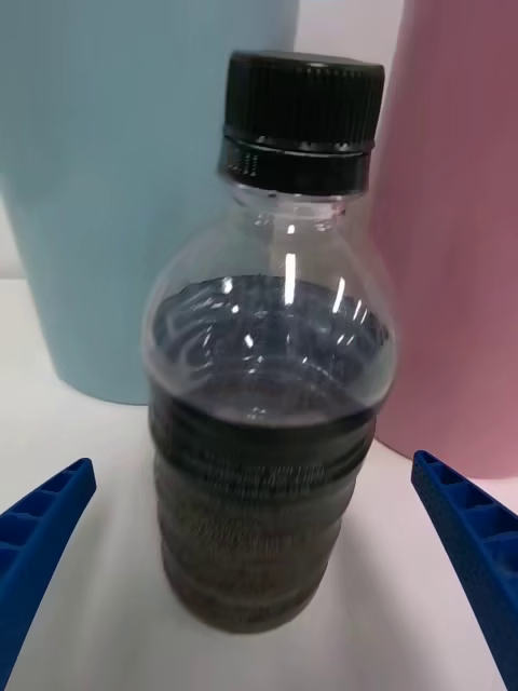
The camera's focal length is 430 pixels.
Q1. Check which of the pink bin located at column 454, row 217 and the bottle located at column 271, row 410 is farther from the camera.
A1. the pink bin

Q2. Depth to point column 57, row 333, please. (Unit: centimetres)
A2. 24.2 centimetres

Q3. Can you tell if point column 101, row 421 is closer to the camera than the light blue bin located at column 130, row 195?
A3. no

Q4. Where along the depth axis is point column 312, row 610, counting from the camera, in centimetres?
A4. 16.7 centimetres

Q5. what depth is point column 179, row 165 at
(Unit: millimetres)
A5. 174 millimetres

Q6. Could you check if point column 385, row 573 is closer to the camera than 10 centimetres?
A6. no

